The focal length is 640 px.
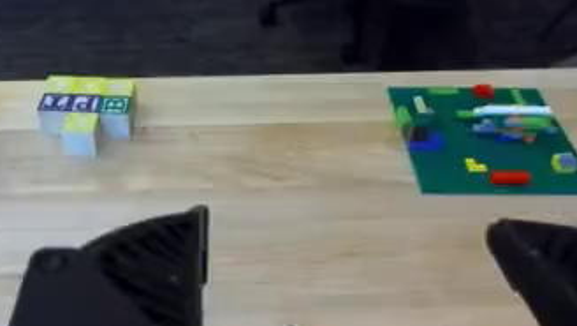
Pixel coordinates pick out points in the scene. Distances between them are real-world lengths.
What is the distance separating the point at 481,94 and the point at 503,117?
0.07 meters

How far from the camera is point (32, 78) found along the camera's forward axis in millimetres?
2162

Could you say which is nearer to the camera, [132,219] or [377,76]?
[132,219]

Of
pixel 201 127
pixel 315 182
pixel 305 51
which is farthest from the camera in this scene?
pixel 305 51

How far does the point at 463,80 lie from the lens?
2.399 ft

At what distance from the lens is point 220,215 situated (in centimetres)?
55.2

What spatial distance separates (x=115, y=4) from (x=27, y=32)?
15.36 inches

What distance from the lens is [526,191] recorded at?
60.9 cm

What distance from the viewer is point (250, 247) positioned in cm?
53.0

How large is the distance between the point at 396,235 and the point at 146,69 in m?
1.85

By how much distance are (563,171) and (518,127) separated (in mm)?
56

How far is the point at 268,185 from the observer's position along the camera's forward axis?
586 mm

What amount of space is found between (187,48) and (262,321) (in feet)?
6.61

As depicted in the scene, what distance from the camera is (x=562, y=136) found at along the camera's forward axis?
67.1 centimetres

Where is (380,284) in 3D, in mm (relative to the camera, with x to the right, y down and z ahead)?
(71, 95, 516)

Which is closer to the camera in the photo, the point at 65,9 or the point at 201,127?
the point at 201,127

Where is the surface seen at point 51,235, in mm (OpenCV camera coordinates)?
(-199, 61, 519)

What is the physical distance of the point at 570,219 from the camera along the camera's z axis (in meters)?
0.59

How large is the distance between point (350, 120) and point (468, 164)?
0.12 m

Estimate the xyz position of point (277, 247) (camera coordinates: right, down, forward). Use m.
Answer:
(-0.010, 0.070, 0.533)

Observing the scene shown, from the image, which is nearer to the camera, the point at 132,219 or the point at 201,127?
the point at 132,219

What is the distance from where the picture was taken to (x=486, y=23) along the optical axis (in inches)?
103.73

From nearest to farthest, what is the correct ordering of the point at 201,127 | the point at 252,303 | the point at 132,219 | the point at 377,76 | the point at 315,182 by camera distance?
the point at 252,303 → the point at 132,219 → the point at 315,182 → the point at 201,127 → the point at 377,76
